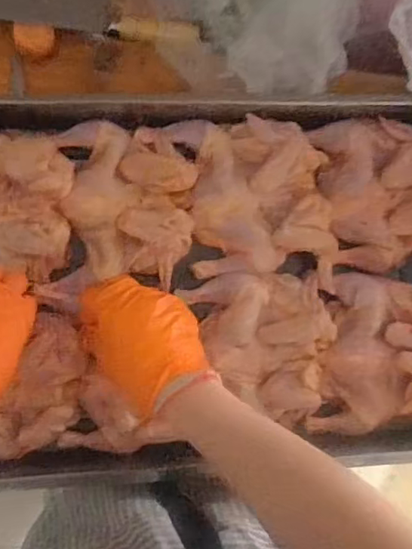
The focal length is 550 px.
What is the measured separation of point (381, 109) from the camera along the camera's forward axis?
61.4cm

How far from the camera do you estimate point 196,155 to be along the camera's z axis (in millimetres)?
602

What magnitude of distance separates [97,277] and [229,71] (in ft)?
0.861

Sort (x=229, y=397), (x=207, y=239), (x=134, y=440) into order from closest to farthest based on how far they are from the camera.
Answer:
(x=229, y=397)
(x=134, y=440)
(x=207, y=239)

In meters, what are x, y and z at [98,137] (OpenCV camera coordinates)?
(-0.112, -0.142, 0.574)

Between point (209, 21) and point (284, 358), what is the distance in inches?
15.85

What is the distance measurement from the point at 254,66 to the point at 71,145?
0.689 feet

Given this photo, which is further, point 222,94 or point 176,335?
point 222,94

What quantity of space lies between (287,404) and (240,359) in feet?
0.231

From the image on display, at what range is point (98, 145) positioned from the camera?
575 millimetres

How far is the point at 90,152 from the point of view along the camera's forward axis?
1.899ft

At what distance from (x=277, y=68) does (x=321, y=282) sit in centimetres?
22.9

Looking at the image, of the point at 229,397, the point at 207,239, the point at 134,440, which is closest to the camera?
the point at 229,397

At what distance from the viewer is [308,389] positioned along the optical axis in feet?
1.967

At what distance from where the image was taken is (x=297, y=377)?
0.600m

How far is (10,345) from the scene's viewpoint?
45.7 centimetres

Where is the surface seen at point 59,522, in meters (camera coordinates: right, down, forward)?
(-0.168, 0.286, 0.614)

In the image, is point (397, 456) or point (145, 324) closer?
point (145, 324)

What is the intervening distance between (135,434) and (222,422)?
15.2 cm

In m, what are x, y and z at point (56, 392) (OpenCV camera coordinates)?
(-0.147, 0.116, 0.530)

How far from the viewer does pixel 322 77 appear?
22.84 inches

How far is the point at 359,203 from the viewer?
62.3 centimetres

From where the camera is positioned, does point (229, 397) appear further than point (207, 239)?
No
